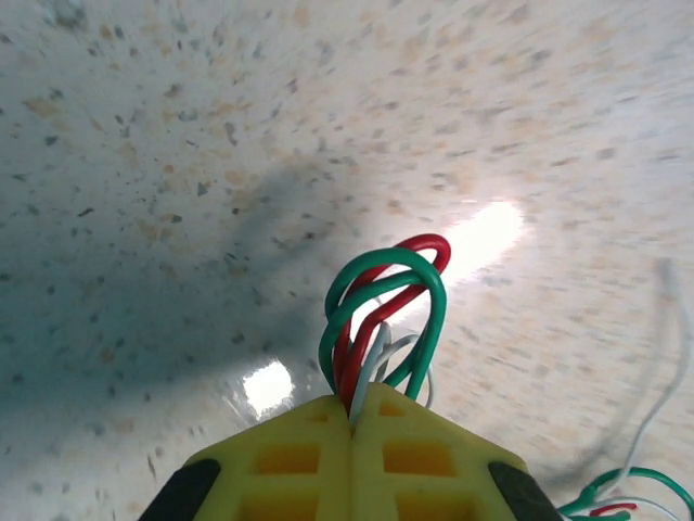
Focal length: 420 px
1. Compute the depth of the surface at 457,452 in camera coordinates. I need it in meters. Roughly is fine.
0.07 m or so.
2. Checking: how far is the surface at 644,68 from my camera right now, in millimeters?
About 118 mm.
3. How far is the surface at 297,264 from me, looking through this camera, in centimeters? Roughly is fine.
Looks like 10 cm.
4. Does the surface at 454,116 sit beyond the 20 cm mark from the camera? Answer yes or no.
No.
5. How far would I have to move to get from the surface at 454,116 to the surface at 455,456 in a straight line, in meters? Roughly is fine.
Looks like 0.08 m.
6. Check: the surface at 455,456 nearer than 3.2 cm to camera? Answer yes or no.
No.
